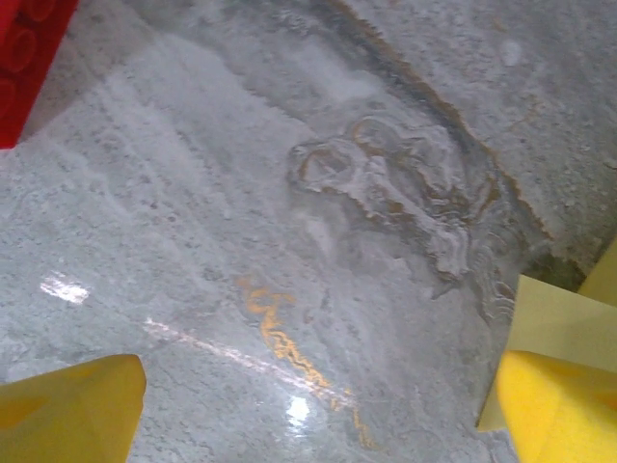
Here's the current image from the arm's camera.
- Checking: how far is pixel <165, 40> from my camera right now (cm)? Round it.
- 13 centimeters.
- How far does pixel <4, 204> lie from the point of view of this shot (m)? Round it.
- 0.13 meters.
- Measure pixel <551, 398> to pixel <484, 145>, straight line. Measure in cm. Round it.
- 13 centimeters.
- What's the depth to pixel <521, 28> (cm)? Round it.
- 16 centimeters.
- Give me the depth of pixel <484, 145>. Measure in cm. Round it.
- 17 centimeters.
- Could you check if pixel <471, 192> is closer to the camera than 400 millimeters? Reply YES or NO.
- YES.
